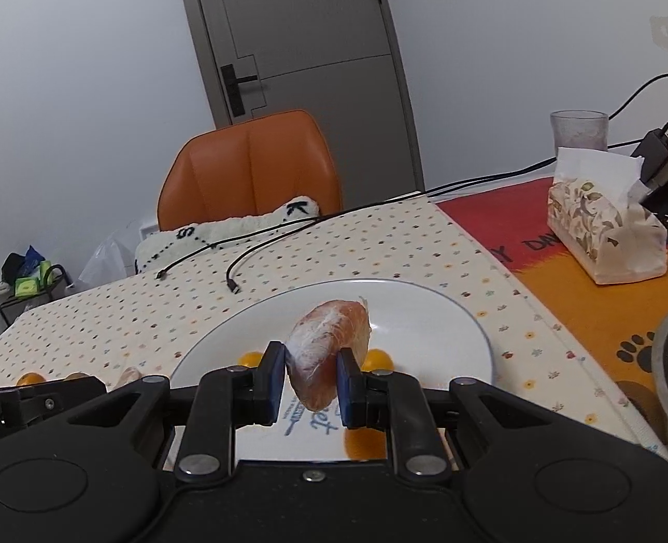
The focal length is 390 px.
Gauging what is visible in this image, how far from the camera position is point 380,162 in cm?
177.3

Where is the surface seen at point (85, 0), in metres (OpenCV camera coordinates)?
(-1.128, -1.247, 1.169)

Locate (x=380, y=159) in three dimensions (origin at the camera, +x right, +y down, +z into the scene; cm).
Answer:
(22.3, -52.4, 176.6)

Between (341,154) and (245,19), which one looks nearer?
(245,19)

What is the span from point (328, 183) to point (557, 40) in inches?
25.48

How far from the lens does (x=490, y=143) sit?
114.1 cm

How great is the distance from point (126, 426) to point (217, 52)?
5.696 ft

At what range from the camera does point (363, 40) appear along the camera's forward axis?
1518 mm

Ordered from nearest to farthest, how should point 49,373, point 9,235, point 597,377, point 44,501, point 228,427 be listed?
point 44,501 → point 228,427 → point 597,377 → point 49,373 → point 9,235

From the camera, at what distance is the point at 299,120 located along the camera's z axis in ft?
2.752

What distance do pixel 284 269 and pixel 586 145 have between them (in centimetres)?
38.5

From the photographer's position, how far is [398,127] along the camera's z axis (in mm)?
1716

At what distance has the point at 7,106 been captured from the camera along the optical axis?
1.268 metres

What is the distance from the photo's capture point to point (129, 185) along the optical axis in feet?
5.224

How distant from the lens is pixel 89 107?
1399 millimetres

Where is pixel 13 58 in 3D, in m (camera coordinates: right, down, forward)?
(-1.557, -1.037, 1.176)

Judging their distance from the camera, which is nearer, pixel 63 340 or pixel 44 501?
pixel 44 501

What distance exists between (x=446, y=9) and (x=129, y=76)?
1.340 m

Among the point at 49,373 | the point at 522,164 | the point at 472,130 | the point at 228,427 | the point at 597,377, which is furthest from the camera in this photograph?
the point at 472,130

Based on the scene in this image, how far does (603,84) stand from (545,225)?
488 millimetres

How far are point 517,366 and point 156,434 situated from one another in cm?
23.1

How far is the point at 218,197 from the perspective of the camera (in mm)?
922

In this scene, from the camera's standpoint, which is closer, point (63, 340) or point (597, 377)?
point (597, 377)
